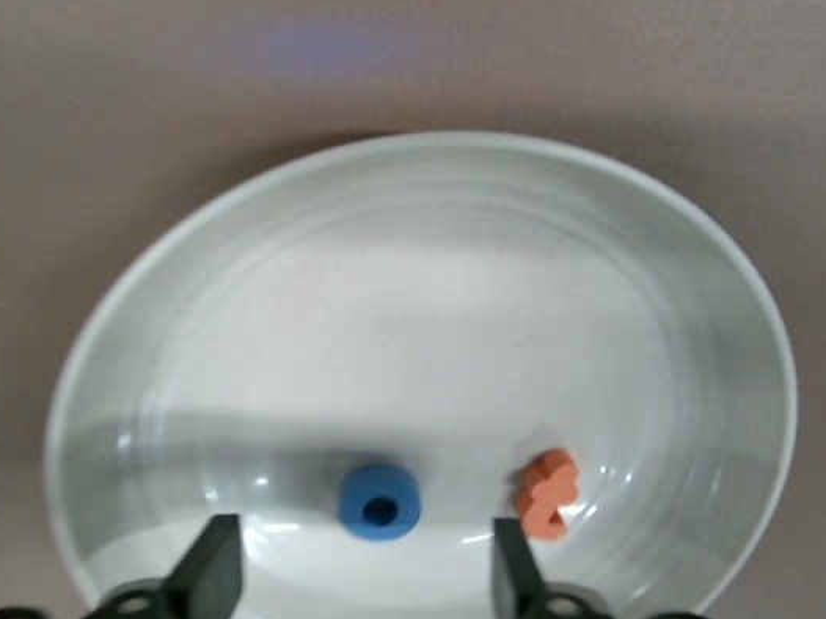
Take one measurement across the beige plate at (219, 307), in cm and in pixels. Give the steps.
Actual size ≈ 18.8 cm
Edge pixels: (49, 415), (796, 415)
Size in pixels = 796 - 49 = 747 px
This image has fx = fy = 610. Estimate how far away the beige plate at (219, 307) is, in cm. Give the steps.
Depth = focal length * actual size / size in pixels = 610 * 18.8 / 747 = 15.4 cm
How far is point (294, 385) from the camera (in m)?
0.169
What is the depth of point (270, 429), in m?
0.174
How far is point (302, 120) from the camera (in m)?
0.142
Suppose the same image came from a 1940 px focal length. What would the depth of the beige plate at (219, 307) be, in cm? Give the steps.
Depth = focal length * actual size / size in pixels = 1940 * 18.8 / 747 = 48.8 cm
